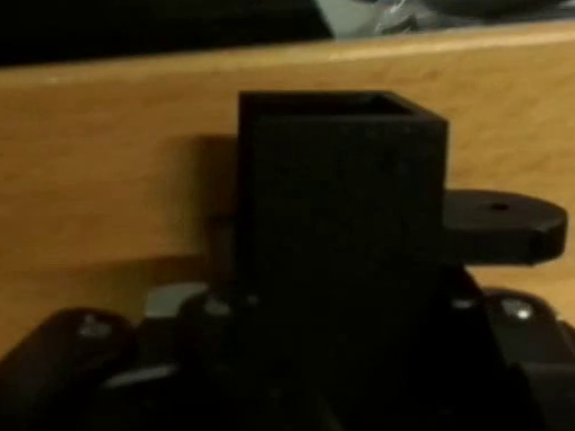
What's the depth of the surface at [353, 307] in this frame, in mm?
149 mm.
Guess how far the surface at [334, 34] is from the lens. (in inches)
12.0 in.
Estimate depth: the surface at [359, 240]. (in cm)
14.8 cm.
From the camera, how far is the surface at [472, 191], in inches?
7.0 in.
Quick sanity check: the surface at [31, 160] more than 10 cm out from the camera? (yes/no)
Yes.
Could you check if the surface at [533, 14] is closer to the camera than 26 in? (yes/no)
Yes.
